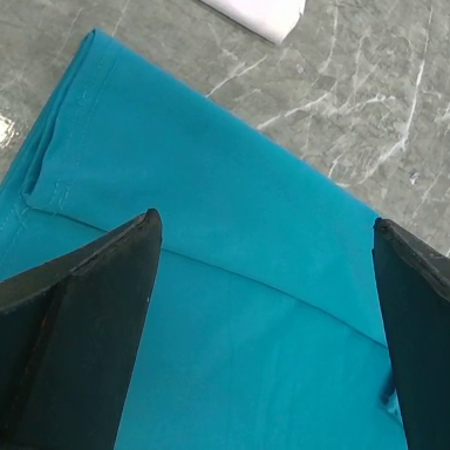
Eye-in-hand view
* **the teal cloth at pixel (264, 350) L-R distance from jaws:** 1.0 cm to the left
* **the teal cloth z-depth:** 35.3 cm
